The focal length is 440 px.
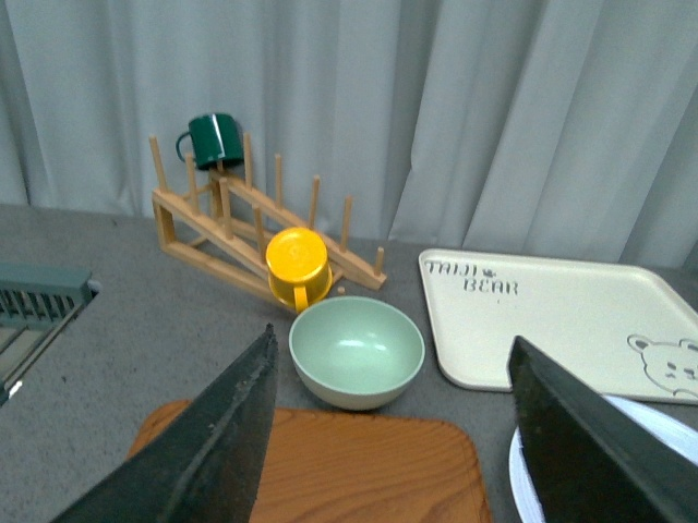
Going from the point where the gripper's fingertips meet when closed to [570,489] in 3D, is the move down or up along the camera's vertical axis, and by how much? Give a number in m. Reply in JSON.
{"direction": "down", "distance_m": 0.020}

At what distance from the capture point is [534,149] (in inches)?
24.50

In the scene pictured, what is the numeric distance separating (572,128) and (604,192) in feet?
0.389

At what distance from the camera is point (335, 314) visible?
482 millimetres

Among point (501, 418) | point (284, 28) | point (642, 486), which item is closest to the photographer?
point (642, 486)

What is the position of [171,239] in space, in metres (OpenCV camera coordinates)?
(-0.257, -0.042, 0.633)

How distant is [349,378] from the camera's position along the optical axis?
0.456 m

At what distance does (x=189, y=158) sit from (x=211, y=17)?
0.672 feet

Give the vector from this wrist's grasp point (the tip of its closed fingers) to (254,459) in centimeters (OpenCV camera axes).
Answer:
(-2.8, 1.9, -1.8)

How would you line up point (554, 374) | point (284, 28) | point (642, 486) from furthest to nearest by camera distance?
1. point (284, 28)
2. point (554, 374)
3. point (642, 486)

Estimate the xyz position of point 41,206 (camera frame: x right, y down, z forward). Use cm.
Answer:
(-51.5, -10.4, 72.5)

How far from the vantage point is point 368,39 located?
1.832 feet

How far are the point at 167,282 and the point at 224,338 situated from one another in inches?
5.56

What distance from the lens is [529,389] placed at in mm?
87

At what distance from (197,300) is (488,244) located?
459 millimetres

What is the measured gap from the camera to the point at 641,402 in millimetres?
478

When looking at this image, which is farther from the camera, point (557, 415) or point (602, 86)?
point (602, 86)

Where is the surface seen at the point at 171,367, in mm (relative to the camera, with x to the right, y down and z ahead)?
(-185, 105, 456)

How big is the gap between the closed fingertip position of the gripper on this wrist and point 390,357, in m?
0.379

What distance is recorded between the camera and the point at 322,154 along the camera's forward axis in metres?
0.656

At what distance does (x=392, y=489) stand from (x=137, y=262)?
46.5 cm

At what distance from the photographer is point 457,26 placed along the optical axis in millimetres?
540

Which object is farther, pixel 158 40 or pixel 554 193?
pixel 554 193

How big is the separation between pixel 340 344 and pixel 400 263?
231mm

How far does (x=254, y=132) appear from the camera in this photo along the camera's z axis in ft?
2.108

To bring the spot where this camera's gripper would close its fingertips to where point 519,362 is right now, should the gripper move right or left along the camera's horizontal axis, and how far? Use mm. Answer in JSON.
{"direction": "right", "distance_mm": 26}
